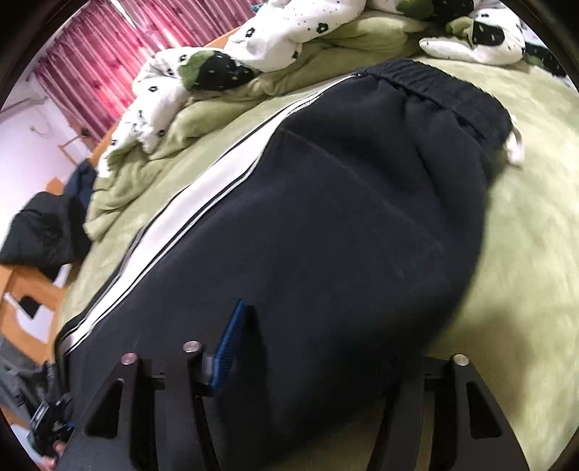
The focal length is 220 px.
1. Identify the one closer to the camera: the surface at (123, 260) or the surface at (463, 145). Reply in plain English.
That would be the surface at (463, 145).
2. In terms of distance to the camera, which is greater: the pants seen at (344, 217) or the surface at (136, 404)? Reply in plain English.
The pants seen at (344, 217) is deeper.
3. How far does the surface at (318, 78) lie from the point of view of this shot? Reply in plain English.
Around 34.9 cm.
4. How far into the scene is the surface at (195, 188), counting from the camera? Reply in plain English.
I'd say 19.2 cm.
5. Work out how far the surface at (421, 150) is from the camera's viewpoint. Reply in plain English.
Its depth is about 9.2 cm.
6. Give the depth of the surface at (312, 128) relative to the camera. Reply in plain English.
About 13.1 cm from the camera.
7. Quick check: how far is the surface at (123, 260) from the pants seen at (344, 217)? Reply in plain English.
Estimated: 26.8 cm.
